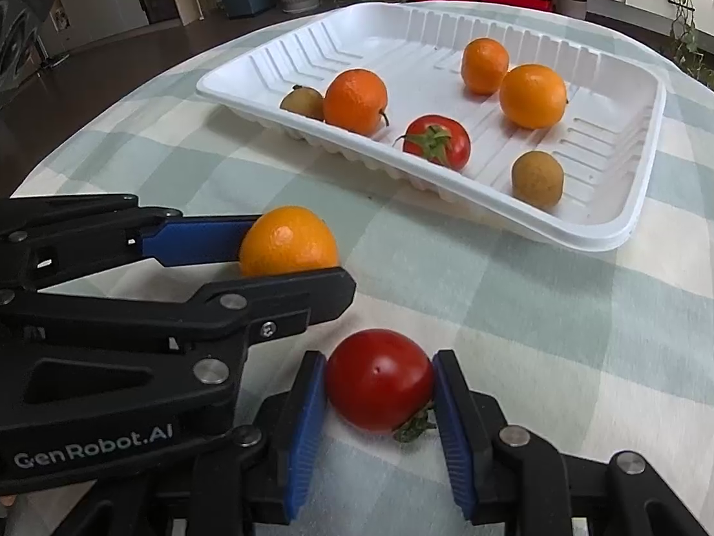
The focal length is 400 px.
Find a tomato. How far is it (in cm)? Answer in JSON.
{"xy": [380, 379], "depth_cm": 10.4}
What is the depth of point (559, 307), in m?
0.137
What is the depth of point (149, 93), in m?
0.316
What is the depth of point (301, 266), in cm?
13.3
